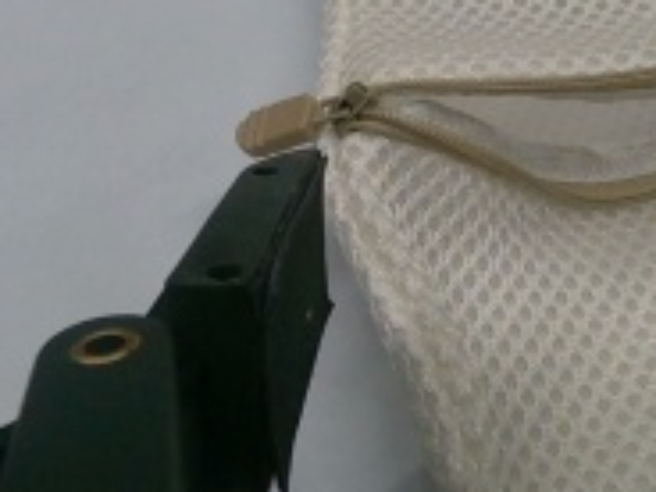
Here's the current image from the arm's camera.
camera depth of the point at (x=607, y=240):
140 millimeters.
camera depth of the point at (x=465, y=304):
124 millimeters.
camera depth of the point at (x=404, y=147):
132 millimeters.
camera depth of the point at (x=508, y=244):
134 millimeters.
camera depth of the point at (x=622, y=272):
134 millimeters.
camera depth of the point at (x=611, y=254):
137 millimeters.
